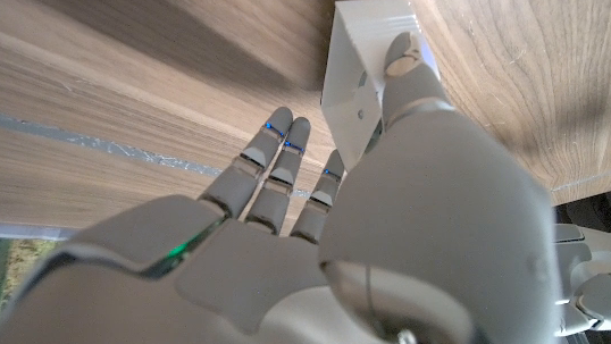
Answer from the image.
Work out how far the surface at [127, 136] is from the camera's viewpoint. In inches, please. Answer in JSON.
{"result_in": 9.2}
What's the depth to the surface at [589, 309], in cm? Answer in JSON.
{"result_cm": 23.3}
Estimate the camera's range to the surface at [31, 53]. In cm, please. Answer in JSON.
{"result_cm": 16.0}
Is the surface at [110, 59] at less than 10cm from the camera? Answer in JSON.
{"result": false}
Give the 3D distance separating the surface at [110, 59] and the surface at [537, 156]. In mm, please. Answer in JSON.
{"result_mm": 544}
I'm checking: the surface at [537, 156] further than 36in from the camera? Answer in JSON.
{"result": false}
